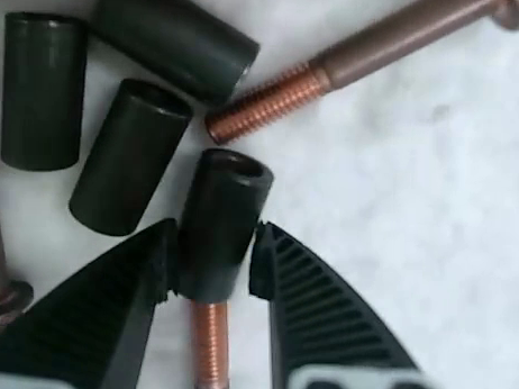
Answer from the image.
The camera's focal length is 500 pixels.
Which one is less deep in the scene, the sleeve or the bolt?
sleeve

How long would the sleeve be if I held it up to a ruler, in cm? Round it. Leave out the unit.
4

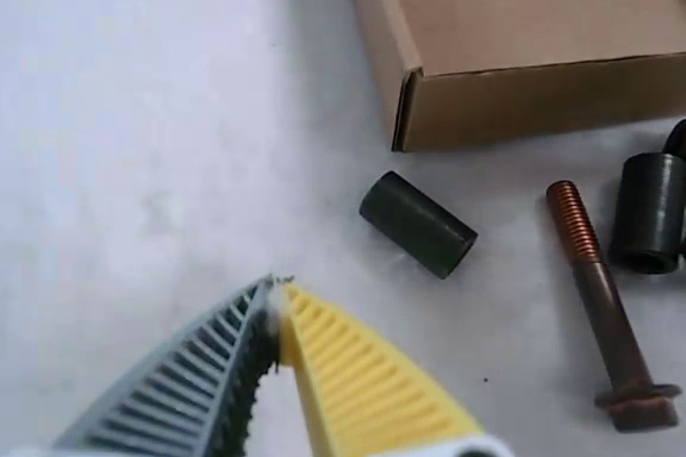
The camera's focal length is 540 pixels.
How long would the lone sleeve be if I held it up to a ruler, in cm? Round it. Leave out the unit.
4

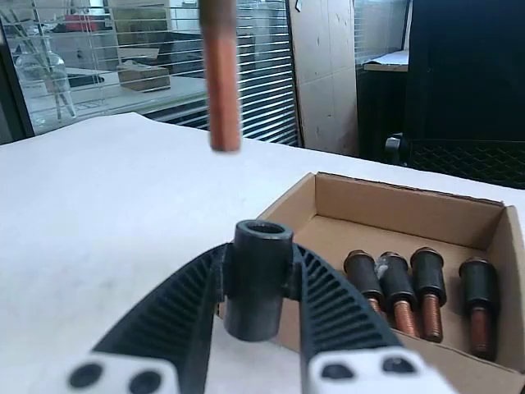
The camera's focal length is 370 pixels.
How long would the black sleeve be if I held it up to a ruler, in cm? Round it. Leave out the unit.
4

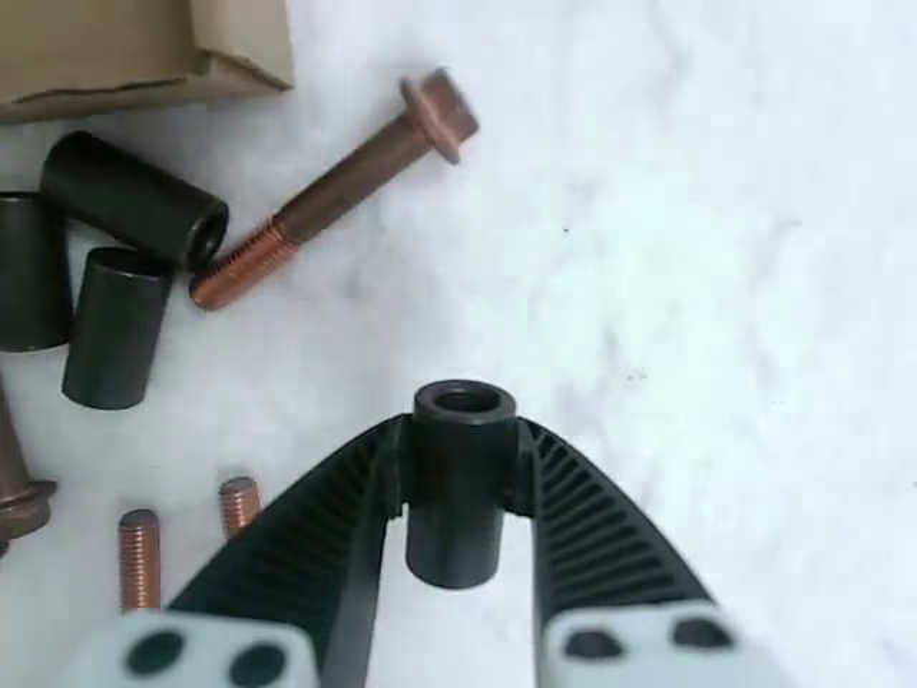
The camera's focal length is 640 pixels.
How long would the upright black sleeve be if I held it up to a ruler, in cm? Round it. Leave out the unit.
4

